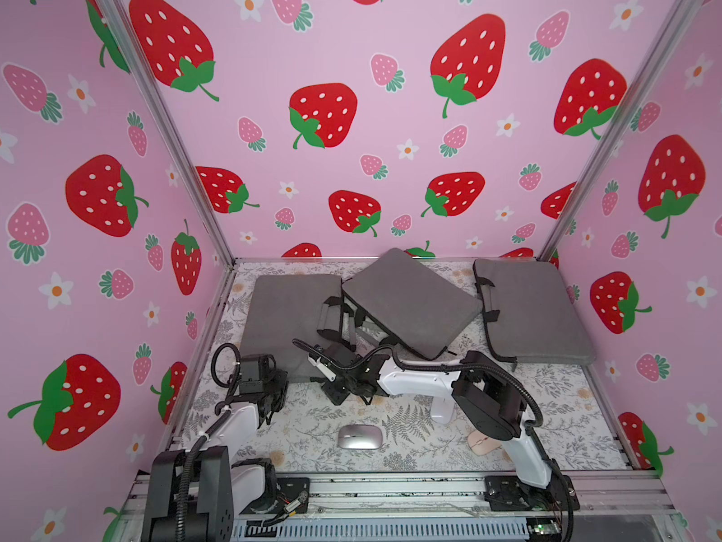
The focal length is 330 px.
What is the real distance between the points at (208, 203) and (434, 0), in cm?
82.7
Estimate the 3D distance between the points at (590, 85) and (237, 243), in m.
1.16
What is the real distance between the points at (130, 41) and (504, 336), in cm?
119.4
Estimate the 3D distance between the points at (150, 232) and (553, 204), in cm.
120.5
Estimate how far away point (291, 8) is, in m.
0.71
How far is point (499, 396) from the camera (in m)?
0.54
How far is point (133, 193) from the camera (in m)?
0.77
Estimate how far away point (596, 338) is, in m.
0.99
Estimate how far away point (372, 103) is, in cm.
85.7
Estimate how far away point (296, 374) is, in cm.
91.9
